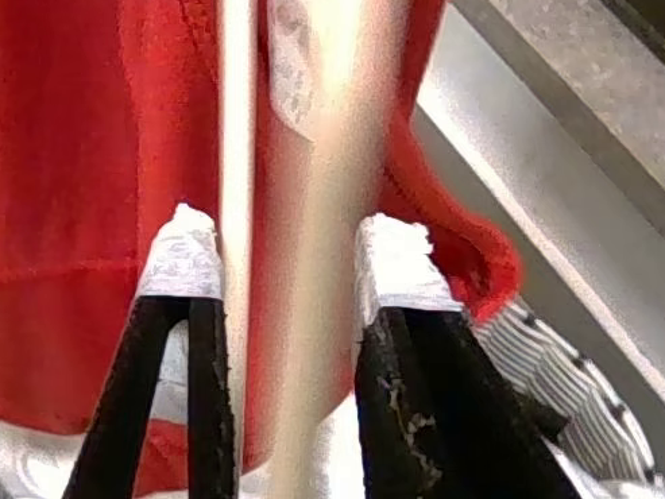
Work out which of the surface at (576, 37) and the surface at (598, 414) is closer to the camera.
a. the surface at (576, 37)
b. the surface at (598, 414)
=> b
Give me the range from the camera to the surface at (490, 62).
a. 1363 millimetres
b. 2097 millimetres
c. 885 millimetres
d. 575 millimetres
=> c
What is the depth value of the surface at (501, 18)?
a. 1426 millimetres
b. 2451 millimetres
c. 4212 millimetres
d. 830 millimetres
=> d
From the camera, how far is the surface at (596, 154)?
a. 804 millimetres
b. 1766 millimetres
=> a
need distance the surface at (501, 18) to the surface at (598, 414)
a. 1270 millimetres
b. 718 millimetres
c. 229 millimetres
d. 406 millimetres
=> d
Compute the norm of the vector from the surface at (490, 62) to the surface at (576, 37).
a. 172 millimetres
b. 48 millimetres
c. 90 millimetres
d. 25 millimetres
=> c
